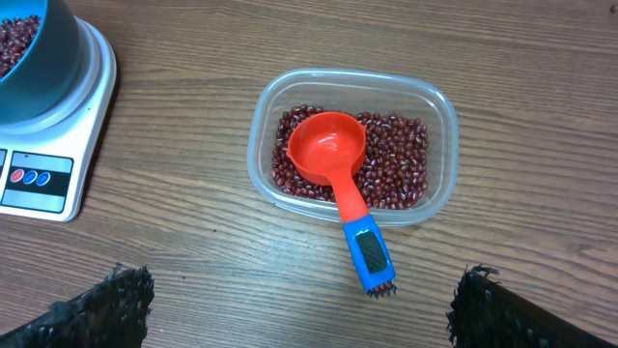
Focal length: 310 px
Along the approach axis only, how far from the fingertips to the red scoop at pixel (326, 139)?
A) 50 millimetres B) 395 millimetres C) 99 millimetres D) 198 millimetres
D)
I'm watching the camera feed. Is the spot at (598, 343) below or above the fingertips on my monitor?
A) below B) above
A)
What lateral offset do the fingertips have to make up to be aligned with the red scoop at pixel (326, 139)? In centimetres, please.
right 1.7 centimetres
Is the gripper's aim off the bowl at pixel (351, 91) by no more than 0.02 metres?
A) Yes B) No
B)
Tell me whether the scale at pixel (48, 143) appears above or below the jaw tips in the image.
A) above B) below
A)
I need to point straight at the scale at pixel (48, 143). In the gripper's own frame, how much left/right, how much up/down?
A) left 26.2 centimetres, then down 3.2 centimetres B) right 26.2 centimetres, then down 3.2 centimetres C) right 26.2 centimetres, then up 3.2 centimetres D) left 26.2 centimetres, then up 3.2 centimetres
A)
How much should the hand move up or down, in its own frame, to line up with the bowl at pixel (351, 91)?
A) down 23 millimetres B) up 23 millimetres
B)
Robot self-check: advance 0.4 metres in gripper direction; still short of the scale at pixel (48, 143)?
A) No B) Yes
A)
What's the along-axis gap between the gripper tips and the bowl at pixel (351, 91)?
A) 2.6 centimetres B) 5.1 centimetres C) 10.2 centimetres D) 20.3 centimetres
D)
